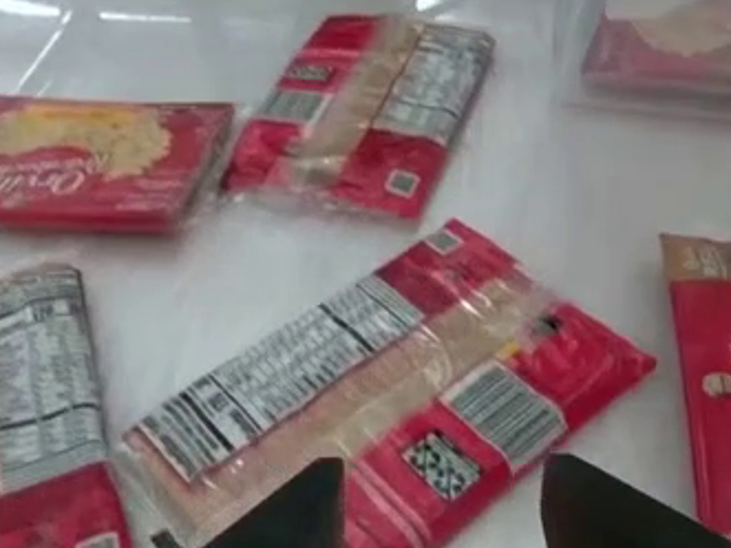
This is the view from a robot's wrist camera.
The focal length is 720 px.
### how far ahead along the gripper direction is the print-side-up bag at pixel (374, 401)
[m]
0.131

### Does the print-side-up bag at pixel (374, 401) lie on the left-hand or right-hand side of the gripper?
left

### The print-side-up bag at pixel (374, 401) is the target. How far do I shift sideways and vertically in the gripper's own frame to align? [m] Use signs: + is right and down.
-0.012, 0.037

